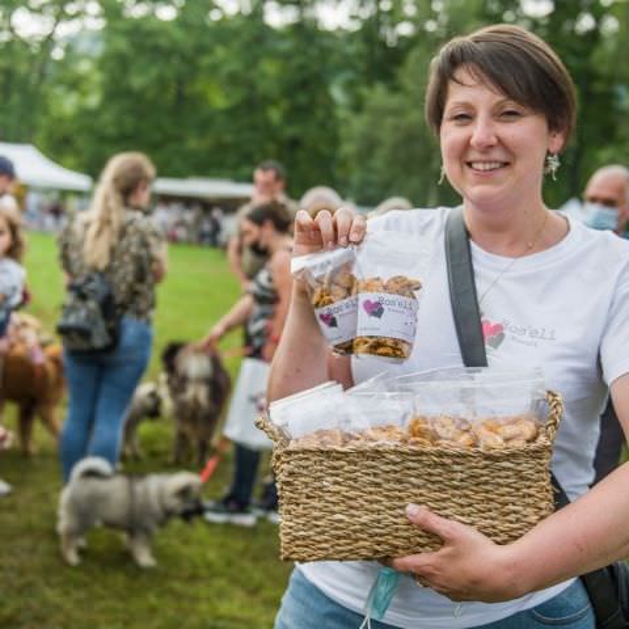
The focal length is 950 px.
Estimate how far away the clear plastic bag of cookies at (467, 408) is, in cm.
147.5
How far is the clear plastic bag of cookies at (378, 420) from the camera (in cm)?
148.8
